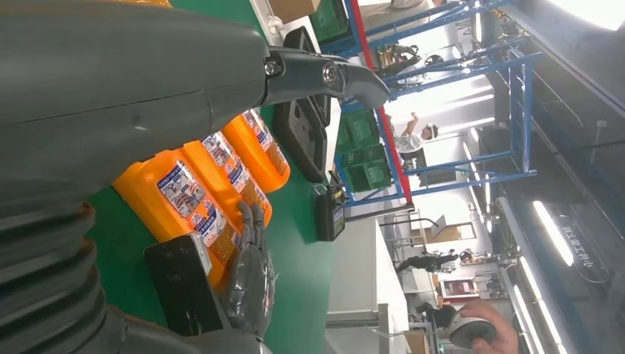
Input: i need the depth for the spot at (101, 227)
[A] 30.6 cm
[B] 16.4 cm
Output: A
